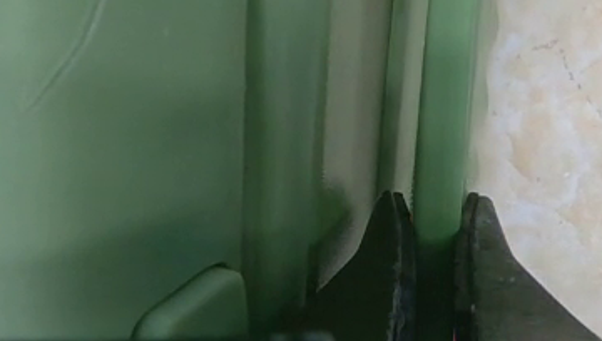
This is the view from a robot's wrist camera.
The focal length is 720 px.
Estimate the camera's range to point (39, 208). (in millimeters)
79
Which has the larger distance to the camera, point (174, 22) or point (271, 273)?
point (271, 273)
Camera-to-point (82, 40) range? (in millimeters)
75
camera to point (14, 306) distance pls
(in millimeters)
82
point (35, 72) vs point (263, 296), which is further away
point (263, 296)
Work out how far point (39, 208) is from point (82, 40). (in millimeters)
17
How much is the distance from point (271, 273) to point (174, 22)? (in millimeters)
39
